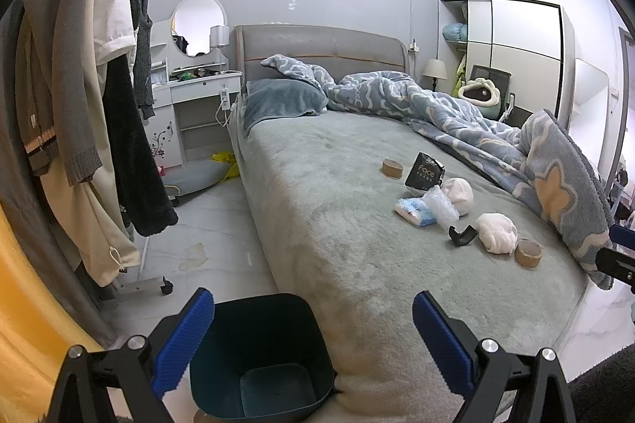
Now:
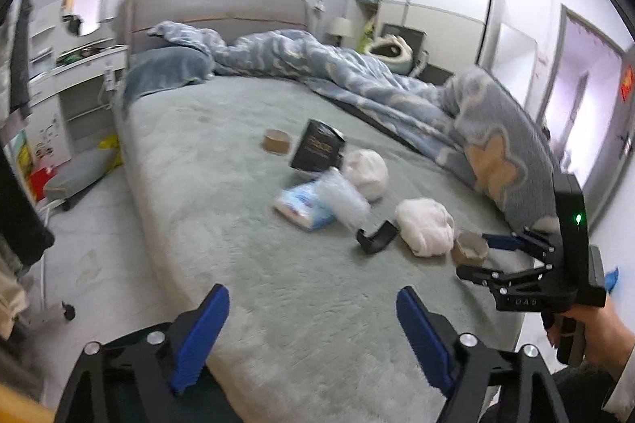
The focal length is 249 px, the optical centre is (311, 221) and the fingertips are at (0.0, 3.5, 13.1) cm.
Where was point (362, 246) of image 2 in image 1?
[452, 239]
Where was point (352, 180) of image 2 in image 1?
[448, 197]
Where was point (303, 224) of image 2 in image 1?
[414, 222]
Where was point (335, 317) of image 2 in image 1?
[433, 277]
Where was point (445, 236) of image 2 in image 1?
[509, 238]
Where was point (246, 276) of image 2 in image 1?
[375, 247]
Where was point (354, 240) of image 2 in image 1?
[447, 236]
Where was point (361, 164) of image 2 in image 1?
[454, 187]
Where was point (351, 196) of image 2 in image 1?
[447, 206]
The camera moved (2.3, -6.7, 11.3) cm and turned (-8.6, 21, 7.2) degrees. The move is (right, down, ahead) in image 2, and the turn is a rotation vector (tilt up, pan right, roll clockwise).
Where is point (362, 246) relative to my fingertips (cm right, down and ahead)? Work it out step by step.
In image 1: (452, 239)
Lens distortion: large, but it mostly cancels out here
Corrected for the turn = (452, 239) rotated by (8.6, -21, -7.2) degrees = (348, 191)
Parallax in y = 191 - 246 = -55 px
Pixels from centre = 191 - 221 = -30 px
Depth = (focal length · move down - pixels from centre · move ahead) / parallax = (249 · (-6.7) - (-30) · 11.3) / (-55) = (-1668.3 - (-339)) / (-55) = -1329.3 / (-55) = 24.2 cm
Right of the camera = (x - centre x) · depth / focal length = (362 - 311) · 24.2 / 249 = 5.0 cm
Down from the camera = (y - centre y) · depth / focal length = (246 - 221) · 24.2 / 249 = 2.4 cm
From the fingertips = (right, down, depth) - fingertips = (5.0, 2.4, 24.2) - (0.0, 3.5, 13.1) = (5.0, -1.1, 11.1) cm
If I closed now, would that point be between the fingertips? no
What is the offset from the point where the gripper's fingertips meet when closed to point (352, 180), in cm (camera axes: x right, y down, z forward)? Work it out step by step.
In image 1: (448, 197)
Lens distortion: too large to triangulate
Depth ≈ 29.8 cm
Right of the camera = (x - centre x) · depth / focal length = (352 - 311) · 29.8 / 249 = 4.9 cm
Down from the camera = (y - centre y) · depth / focal length = (180 - 221) · 29.8 / 249 = -4.9 cm
From the fingertips = (right, down, depth) - fingertips = (4.9, -4.9, 29.8) - (0.0, 3.5, 13.1) = (4.9, -8.4, 16.7) cm
If I closed now, would that point be between the fingertips? no
